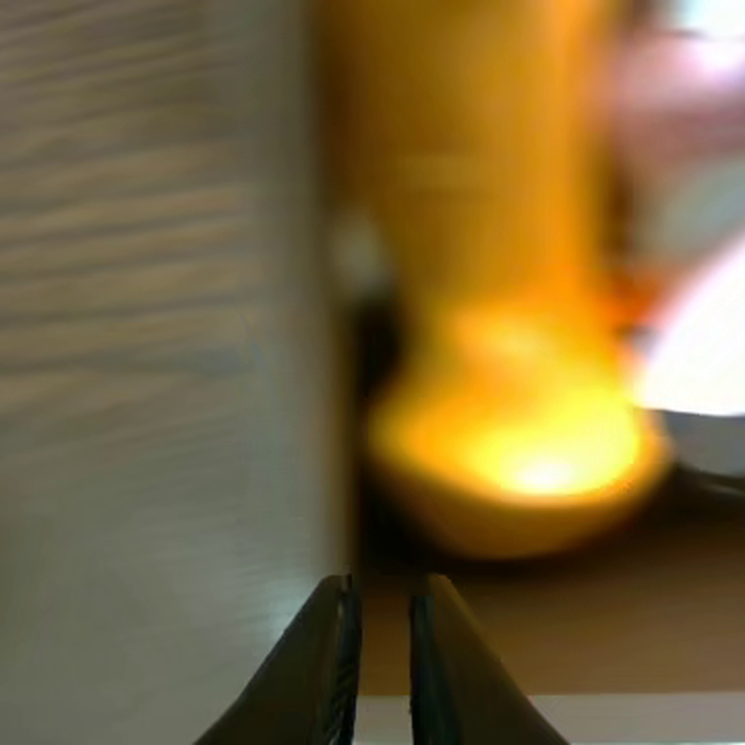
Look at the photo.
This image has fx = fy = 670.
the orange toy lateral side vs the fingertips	right
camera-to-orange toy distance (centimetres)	14.1
